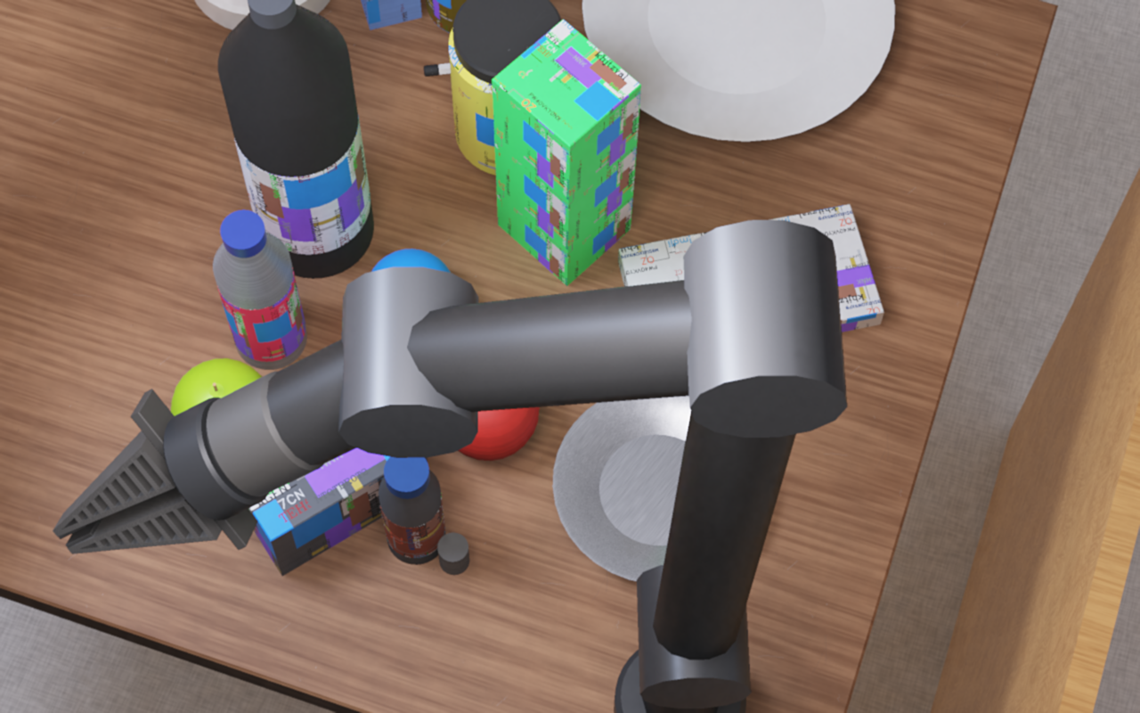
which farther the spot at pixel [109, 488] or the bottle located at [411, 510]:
The bottle located at [411, 510]
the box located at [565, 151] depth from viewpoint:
1.5 m
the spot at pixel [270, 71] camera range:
1.4 m
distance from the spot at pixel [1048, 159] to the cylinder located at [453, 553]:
1.3 m
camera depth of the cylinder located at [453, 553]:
1.5 m
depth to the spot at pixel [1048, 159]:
2.6 m
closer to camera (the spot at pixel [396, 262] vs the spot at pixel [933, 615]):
The spot at pixel [396, 262]
